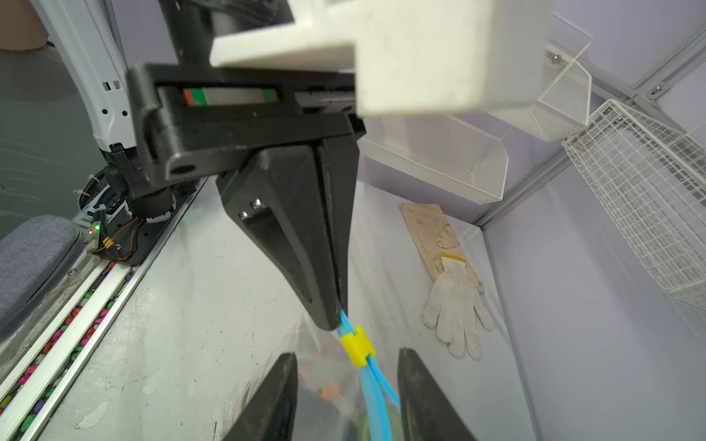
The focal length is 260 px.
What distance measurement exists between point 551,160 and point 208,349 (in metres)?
0.791

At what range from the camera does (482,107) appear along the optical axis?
0.044 m

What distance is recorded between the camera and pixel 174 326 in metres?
0.369

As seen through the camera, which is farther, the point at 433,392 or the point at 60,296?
the point at 60,296

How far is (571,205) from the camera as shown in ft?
1.935

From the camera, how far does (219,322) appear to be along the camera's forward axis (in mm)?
394

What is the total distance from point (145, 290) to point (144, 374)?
0.107 m

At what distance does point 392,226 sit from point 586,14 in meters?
0.486

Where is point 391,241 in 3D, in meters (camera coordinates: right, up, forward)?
(0.088, -0.044, 0.616)

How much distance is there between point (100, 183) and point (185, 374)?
333 millimetres

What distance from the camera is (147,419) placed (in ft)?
1.019

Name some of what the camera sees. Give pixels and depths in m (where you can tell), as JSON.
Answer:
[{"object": "yellow slider", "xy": [356, 347], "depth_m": 0.118}, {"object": "light blue zipper", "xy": [374, 401]}]

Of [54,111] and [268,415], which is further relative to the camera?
[54,111]

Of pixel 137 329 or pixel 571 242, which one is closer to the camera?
pixel 137 329

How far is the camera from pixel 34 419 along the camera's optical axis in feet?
0.918

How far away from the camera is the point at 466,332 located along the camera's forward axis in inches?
21.61

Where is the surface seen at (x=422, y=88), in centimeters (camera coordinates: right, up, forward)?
(1.2, 2.2, 4.6)

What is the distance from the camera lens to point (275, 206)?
99 millimetres
